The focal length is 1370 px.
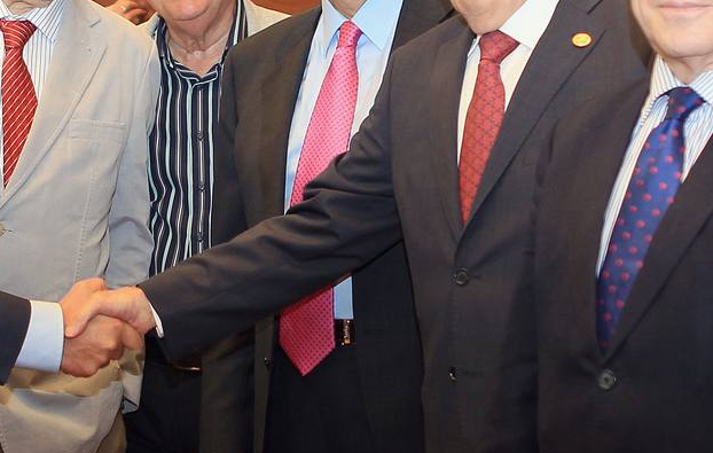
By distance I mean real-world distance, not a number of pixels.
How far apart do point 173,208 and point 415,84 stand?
2.73ft

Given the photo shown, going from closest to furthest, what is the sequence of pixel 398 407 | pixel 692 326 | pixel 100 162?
pixel 692 326 → pixel 398 407 → pixel 100 162

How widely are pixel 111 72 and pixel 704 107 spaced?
1.50 m

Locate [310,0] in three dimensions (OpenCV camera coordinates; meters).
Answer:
(-0.14, -0.67, 4.07)

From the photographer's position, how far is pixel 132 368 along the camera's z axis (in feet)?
9.14

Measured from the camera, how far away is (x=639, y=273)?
1.60 metres

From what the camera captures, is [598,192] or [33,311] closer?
[598,192]

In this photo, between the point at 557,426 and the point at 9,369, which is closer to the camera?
the point at 557,426

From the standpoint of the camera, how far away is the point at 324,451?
2.42 m

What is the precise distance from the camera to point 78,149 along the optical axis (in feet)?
8.89

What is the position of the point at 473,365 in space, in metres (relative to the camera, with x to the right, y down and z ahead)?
(0.17, 0.20, 1.99)

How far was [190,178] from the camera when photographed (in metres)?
2.89

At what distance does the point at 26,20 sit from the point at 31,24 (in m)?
0.01

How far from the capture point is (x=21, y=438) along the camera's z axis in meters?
2.64

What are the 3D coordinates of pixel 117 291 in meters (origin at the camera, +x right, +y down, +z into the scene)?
(-0.44, 0.12, 2.51)

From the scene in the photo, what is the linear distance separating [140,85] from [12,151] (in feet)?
1.08

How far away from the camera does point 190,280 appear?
2.47 metres

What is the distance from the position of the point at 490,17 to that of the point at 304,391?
2.44 ft

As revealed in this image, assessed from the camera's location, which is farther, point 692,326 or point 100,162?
point 100,162

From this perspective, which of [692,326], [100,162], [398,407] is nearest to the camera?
[692,326]

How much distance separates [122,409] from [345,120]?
0.81 meters

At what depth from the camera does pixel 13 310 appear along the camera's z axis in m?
2.44

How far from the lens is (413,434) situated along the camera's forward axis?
2.29 m
